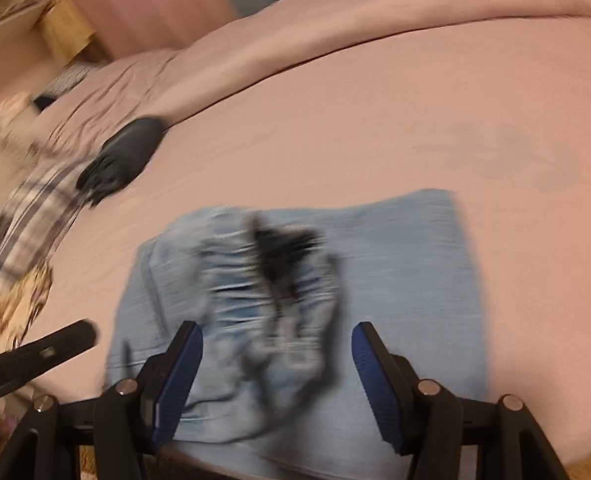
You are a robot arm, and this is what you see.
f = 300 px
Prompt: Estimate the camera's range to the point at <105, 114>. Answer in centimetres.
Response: 84.0

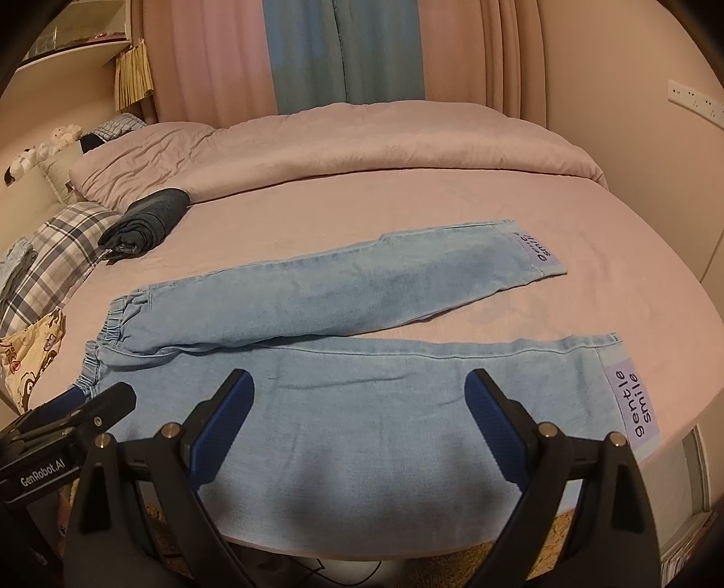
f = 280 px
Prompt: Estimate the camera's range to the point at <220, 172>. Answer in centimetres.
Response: 59.4

